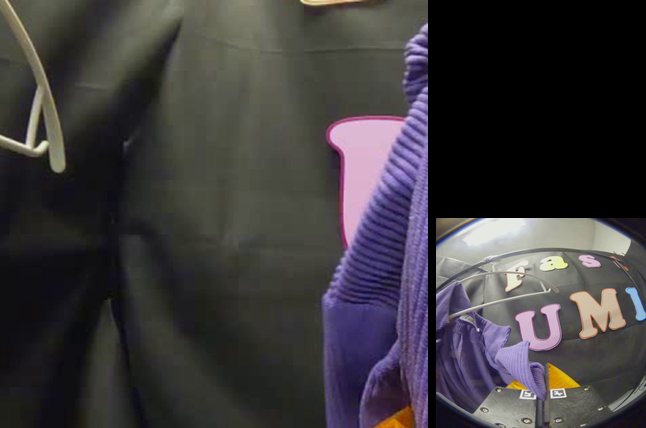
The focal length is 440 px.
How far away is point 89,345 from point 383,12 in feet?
2.42

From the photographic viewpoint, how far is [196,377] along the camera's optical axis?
63.9 cm

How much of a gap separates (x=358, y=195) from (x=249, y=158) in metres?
0.17

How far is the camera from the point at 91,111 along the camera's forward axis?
595 mm

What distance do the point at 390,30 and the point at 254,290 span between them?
499 mm

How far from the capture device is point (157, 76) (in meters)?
0.69

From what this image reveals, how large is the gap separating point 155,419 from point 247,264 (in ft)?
1.11

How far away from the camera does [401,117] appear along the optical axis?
573 millimetres

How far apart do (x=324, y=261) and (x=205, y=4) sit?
53.9cm

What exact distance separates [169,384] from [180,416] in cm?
6.2

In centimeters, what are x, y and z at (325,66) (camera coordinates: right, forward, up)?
(15.5, 62.6, 25.9)

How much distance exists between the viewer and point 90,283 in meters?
0.64

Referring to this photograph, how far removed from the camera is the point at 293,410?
23.64 inches

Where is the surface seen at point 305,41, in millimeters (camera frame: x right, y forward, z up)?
(124, 642, 311)

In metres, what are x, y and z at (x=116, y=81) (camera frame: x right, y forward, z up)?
(-0.163, 0.621, 0.211)

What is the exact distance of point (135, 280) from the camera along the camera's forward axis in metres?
0.67

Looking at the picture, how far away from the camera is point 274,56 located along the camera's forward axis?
0.66 m

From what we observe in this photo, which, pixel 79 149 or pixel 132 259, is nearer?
pixel 79 149

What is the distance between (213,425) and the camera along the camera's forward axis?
0.63m
